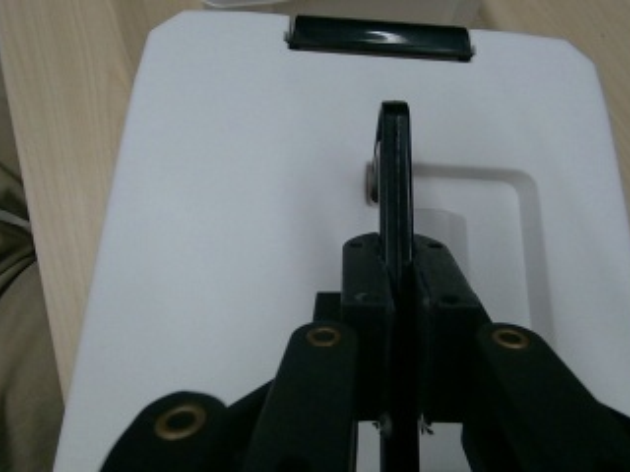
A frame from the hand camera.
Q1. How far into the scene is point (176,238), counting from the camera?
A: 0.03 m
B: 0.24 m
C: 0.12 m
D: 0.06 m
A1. C

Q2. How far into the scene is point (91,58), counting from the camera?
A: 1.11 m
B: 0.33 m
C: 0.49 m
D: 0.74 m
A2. B

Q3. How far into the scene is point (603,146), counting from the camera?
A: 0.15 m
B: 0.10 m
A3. A

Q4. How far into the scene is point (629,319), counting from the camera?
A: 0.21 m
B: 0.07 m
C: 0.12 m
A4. C

